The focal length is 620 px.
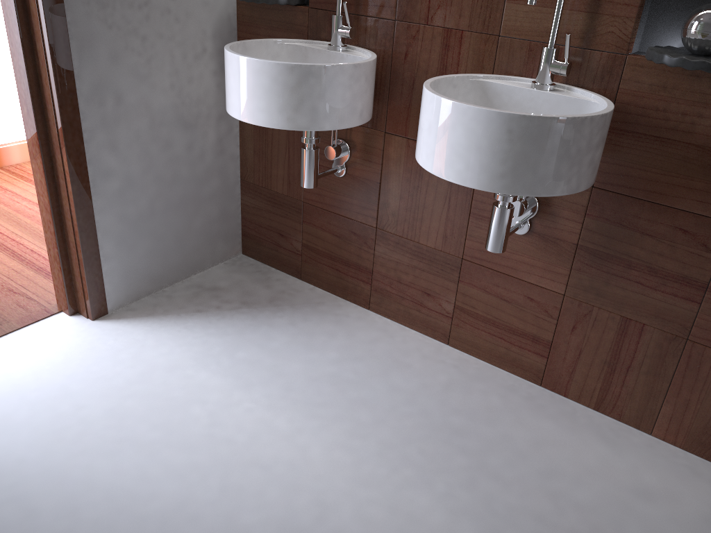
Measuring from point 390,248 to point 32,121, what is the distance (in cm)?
111

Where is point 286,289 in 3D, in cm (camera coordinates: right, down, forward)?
(-25, 8, 226)

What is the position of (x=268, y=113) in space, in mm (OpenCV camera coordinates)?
(-222, -391, 1571)

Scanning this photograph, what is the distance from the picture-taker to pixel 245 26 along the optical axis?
6.73 feet

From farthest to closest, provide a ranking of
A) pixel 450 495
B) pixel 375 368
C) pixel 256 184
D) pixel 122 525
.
pixel 256 184
pixel 375 368
pixel 450 495
pixel 122 525

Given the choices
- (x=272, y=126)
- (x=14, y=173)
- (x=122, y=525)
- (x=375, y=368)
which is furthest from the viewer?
(x=14, y=173)

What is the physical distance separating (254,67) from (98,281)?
0.89 metres

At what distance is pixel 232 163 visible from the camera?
2270 millimetres

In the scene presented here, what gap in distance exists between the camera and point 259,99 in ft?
5.13

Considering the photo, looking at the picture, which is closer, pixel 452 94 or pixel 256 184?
pixel 452 94

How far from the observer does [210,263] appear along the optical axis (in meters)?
2.35

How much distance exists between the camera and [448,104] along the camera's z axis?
1261 millimetres

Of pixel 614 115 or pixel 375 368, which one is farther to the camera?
pixel 375 368

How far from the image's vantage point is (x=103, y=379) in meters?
1.74

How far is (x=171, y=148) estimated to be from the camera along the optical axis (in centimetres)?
202

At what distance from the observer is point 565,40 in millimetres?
1391

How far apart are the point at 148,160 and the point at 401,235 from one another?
33.2 inches

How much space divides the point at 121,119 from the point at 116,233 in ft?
1.18

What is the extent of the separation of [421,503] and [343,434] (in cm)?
28

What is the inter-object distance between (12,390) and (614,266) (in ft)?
5.37

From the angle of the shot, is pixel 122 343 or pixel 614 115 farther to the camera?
pixel 122 343

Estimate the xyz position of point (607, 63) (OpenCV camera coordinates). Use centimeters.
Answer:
(58, -47, 143)

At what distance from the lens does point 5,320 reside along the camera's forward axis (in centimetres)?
196
